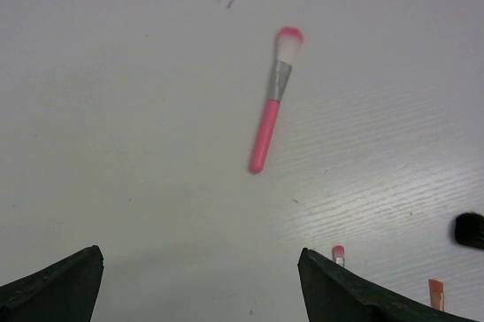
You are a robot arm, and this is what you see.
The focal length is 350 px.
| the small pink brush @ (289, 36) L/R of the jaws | right |
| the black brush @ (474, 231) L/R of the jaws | right |
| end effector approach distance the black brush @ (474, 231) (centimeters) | 6.7 |
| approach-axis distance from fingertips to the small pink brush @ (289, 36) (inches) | 8.4 |
